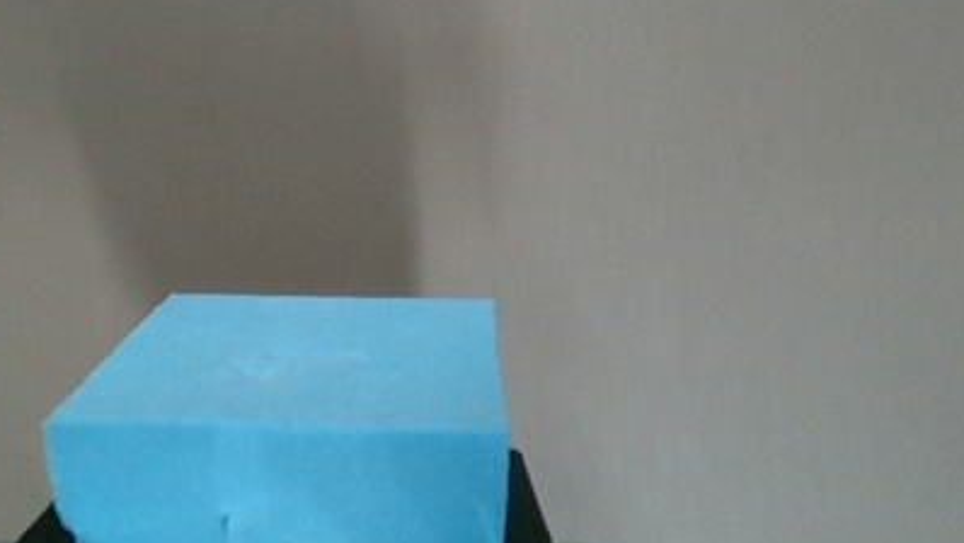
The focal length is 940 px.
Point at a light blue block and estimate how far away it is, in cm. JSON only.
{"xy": [277, 466], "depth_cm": 12.2}
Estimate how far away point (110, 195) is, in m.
0.231
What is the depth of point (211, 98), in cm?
22.6
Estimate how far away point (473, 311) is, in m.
0.164
